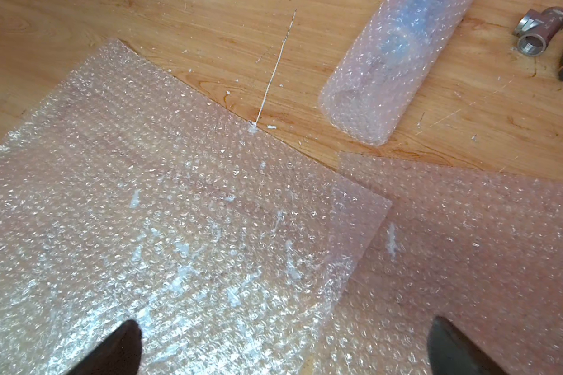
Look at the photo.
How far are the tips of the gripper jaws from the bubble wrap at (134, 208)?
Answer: 0.263 m.
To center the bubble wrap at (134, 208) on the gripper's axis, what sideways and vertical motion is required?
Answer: Left by 0.156 m and down by 0.090 m.
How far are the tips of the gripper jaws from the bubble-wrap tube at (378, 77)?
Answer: 0.224 m.
